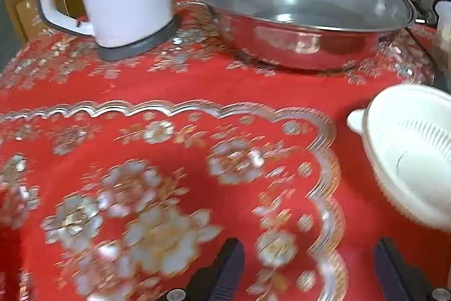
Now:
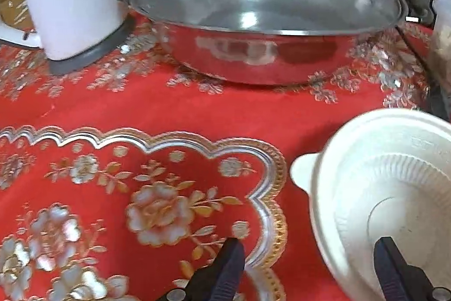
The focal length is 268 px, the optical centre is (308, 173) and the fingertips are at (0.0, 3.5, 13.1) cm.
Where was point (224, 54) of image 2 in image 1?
[279, 43]
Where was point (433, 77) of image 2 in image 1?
[437, 66]
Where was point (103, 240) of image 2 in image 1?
[185, 184]
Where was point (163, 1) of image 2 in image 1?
out of view
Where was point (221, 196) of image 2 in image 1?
[287, 147]
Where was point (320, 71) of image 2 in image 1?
[352, 60]
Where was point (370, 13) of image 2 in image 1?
[386, 17]
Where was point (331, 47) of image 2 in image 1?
[361, 42]
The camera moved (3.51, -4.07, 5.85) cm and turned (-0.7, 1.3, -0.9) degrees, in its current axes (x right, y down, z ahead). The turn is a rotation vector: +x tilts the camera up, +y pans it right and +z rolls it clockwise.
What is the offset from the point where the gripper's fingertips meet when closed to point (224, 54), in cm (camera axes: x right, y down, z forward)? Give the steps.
Same point in image 1: (279, 43)
Lens distortion: too large to triangulate
Depth by eye ~ 17.2 cm
Right of the camera ~ -6.1 cm
Down from the camera ~ -8.5 cm
From the fingertips = (right, down, depth) - fingertips = (-6.1, -8.5, 17.2) - (0.0, 3.5, 13.1) = (-6.1, -12.0, 4.1) cm
Would the fingertips close on that exact spot? no
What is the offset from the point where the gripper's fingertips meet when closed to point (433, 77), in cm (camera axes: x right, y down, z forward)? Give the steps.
Same point in image 1: (437, 66)
Lens distortion: too large to triangulate
Depth by eye ~ 25.1 cm
Right of the camera ~ 13.3 cm
Down from the camera ~ -10.3 cm
From the fingertips = (right, down, depth) - fingertips = (13.3, -10.3, 25.1) - (0.0, 3.5, 13.1) = (13.3, -13.8, 12.0) cm
Would the fingertips close on that exact spot? no
